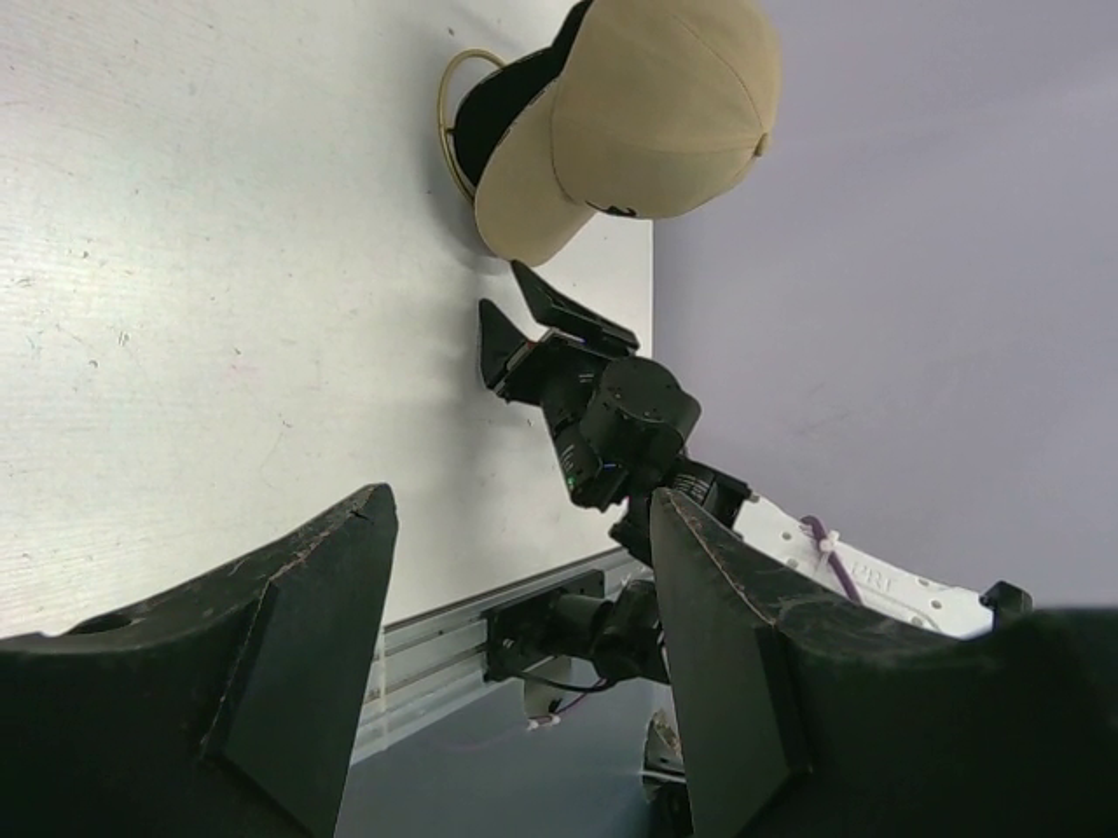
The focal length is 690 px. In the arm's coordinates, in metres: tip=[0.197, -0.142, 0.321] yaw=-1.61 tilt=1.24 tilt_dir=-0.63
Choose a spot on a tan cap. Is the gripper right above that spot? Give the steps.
Tan cap: pixel (654, 121)
Going straight down, the gripper lands: left of the picture
Gap right in the picture ≈ 0.291 m
Gap up in the picture ≈ 0.226 m
Picture right, in the arm's axes = (cos(yaw), sin(yaw)) = (cos(-1.61), sin(-1.61)) = (-0.039, -0.999)
Picture up, in the arm's axes = (-sin(yaw), cos(yaw)) = (0.999, -0.039)
Move = gap right * picture right + gap up * picture up = 0.291 * (-0.039, -0.999) + 0.226 * (0.999, -0.039) = (0.214, -0.300) m
Goal = tip + move = (0.197, -0.142) + (0.214, -0.300) = (0.411, -0.442) m
Distance to move = sqrt(0.214^2 + (-0.300)^2) = 0.369 m
Lined up (within 0.02 m)? 0.369 >= 0.02, so no
